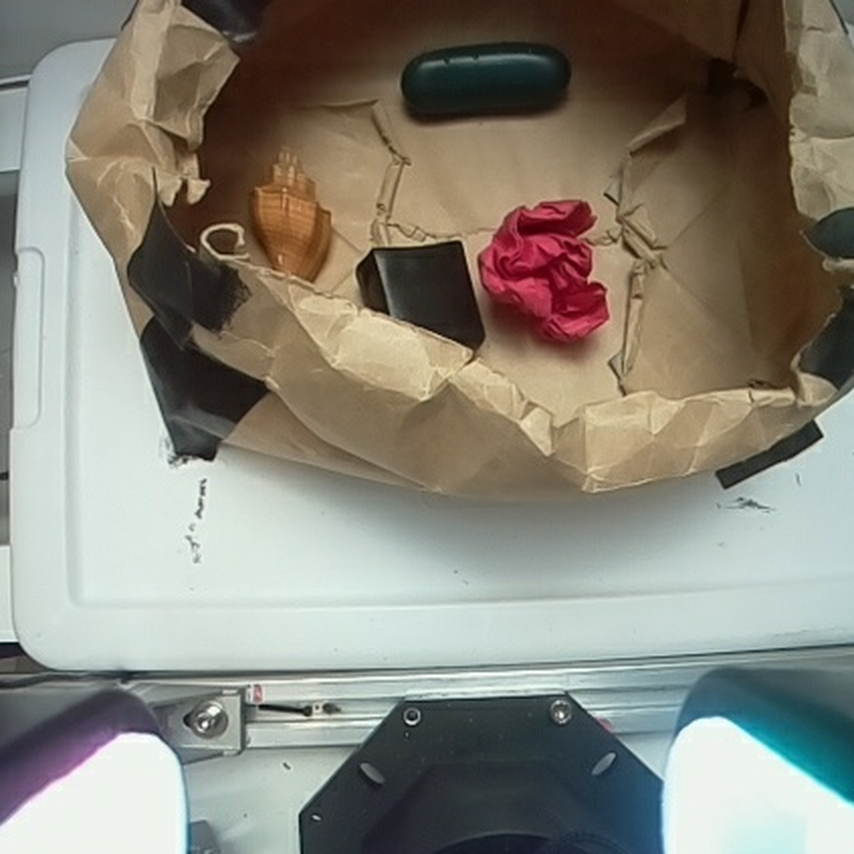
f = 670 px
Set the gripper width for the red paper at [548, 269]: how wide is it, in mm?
44
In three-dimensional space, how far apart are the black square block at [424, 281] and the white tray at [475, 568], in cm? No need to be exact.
12
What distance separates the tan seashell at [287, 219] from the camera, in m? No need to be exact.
0.28
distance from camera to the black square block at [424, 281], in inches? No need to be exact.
11
